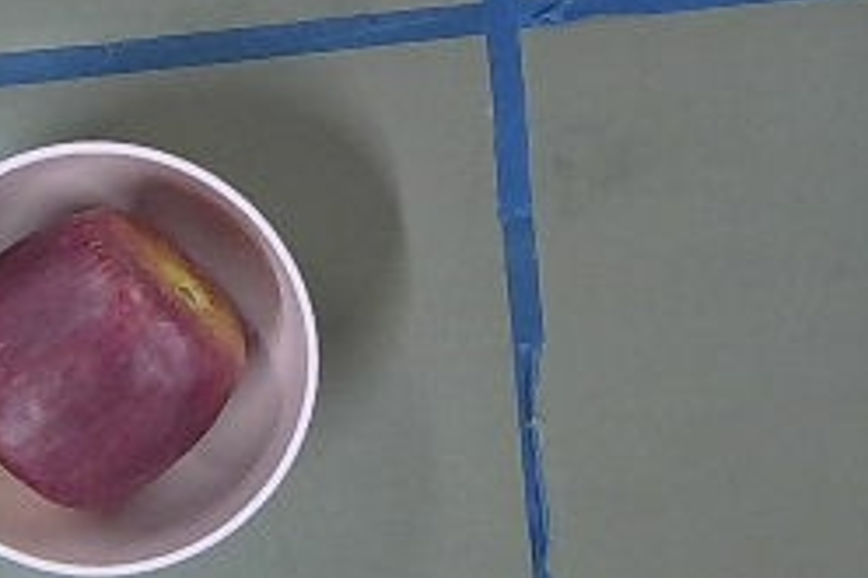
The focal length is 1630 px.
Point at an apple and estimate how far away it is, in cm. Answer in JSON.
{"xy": [89, 352], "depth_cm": 46.0}
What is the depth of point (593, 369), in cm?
50.4
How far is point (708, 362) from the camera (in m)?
0.504
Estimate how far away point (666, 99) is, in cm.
49.7
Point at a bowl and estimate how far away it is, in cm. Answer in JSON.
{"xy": [215, 492], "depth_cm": 47.9}
